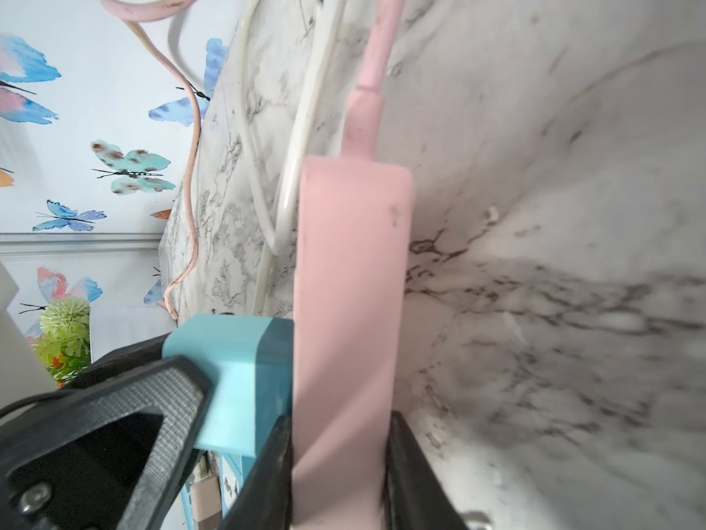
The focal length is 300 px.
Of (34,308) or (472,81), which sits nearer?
(472,81)

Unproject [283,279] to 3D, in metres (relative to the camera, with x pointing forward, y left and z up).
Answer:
(0.180, 0.044, -0.008)

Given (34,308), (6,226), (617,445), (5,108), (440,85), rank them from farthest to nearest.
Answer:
(34,308), (6,226), (5,108), (440,85), (617,445)

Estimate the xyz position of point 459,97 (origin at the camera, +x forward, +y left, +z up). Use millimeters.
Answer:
(91, -31, 47)

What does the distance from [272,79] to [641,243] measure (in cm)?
18.6

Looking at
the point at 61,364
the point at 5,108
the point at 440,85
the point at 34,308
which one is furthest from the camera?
the point at 34,308

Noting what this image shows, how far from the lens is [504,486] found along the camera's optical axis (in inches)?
3.49

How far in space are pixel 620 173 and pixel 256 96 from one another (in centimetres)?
19.9

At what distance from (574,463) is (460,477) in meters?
0.035

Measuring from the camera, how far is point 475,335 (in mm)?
92

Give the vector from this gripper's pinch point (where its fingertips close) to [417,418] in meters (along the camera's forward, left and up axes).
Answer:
(0.015, -0.030, -0.002)

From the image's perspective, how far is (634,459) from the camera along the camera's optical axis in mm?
68

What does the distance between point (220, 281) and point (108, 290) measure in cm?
51.0

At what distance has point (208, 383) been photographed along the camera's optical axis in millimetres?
87

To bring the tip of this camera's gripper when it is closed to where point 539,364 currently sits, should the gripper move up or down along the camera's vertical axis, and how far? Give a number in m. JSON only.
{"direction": "up", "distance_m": 0.026}

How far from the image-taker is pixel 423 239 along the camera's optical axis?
0.103m

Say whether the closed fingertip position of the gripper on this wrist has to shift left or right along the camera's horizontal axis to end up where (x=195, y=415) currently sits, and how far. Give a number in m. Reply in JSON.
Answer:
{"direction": "left", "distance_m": 0.040}

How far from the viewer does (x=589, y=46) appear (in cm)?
6.9

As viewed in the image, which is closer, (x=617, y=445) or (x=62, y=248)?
(x=617, y=445)

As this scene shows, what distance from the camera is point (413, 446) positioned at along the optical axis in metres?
0.078

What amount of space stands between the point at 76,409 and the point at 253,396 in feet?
0.178

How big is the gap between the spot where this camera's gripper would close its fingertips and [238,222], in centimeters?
18.5

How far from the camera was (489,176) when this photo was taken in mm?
86

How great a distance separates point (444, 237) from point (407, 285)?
0.021m

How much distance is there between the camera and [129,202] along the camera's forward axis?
19.71 inches

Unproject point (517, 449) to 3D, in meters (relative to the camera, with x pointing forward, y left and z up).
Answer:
(0.085, -0.045, -0.047)

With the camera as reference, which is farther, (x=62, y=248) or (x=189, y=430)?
(x=62, y=248)
